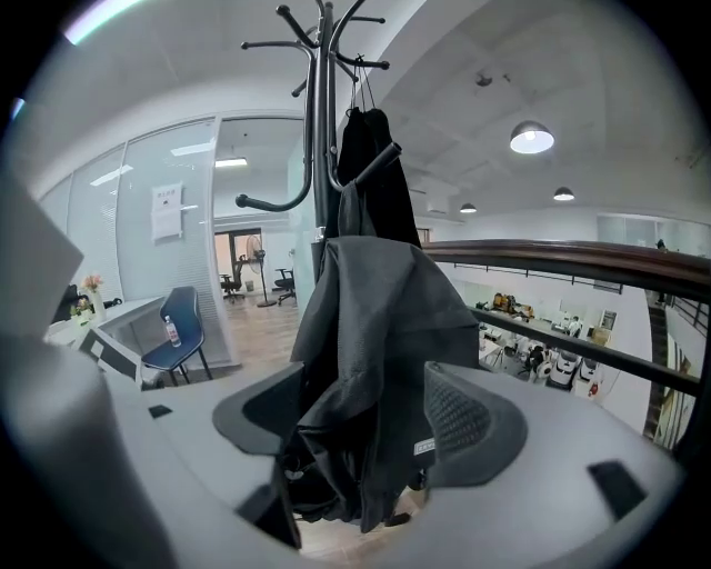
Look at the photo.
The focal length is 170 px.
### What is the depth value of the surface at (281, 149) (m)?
around 2.57 m

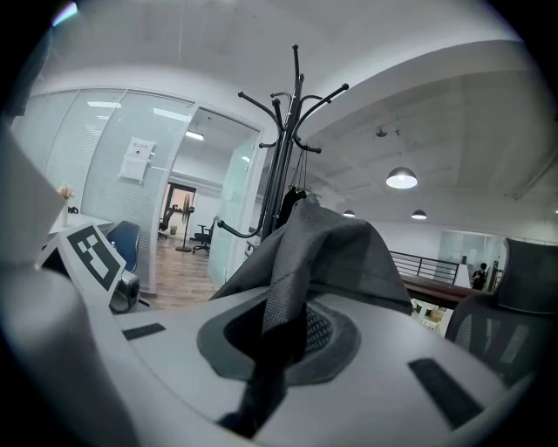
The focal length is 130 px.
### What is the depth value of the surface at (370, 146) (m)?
around 2.37 m

